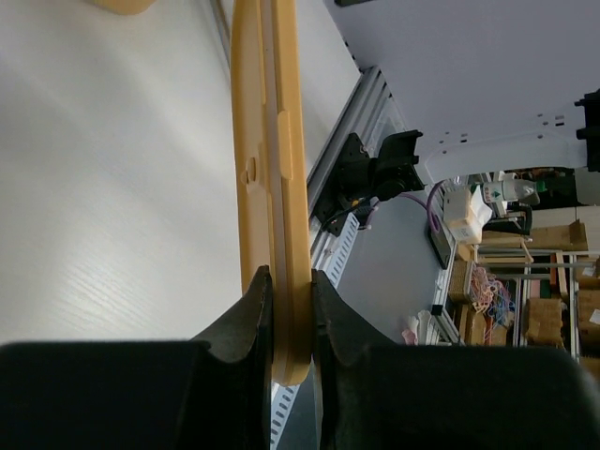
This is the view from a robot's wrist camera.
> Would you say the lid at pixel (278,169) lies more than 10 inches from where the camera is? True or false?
false
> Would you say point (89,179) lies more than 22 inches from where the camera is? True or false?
false
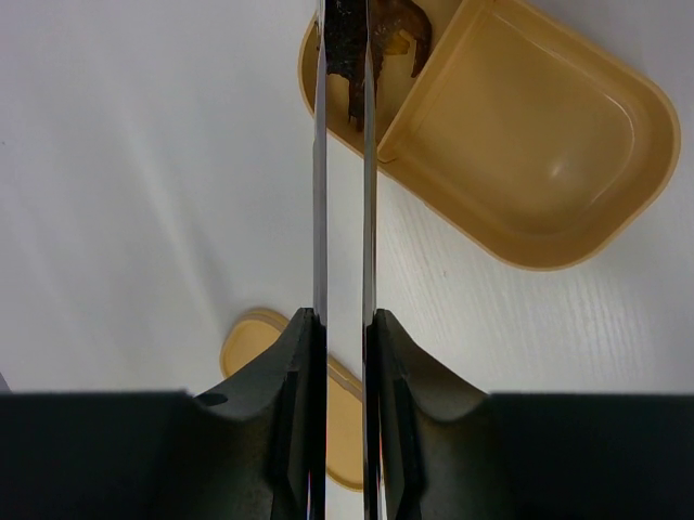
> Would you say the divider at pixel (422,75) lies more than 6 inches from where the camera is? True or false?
true
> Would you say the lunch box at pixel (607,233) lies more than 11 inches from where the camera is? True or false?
false
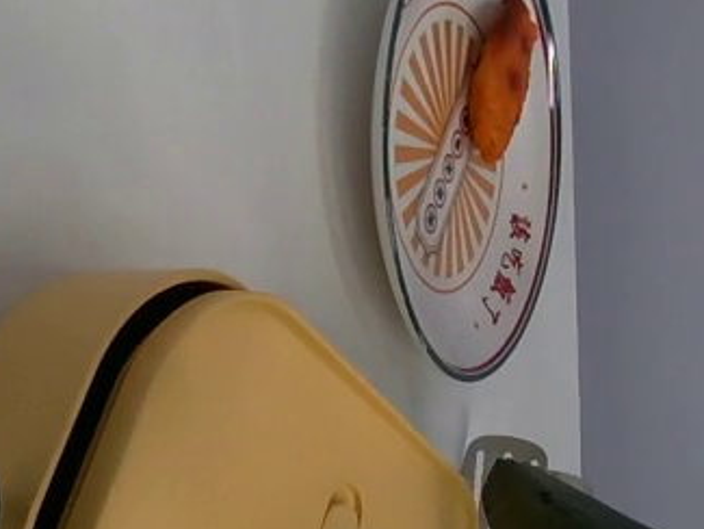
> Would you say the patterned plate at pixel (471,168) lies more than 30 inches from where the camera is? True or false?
false
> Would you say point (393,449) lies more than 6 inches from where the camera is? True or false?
true
